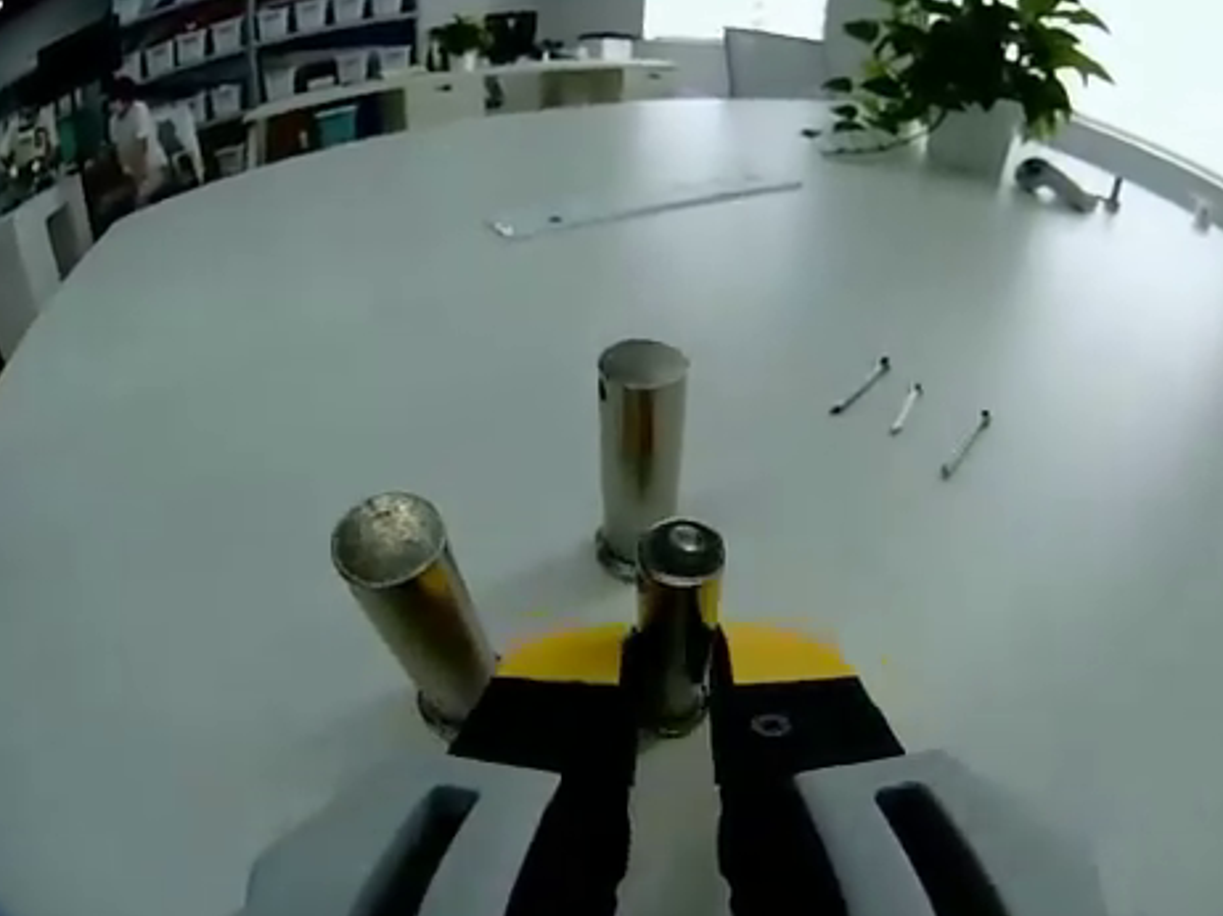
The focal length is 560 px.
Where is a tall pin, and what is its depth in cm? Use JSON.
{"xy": [644, 440], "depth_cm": 12.2}
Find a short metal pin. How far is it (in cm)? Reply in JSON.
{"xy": [679, 589], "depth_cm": 8.4}
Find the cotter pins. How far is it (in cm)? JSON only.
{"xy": [909, 406], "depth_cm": 21.9}
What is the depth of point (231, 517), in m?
0.148
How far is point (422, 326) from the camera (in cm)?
25.7
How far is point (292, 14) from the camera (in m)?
3.186
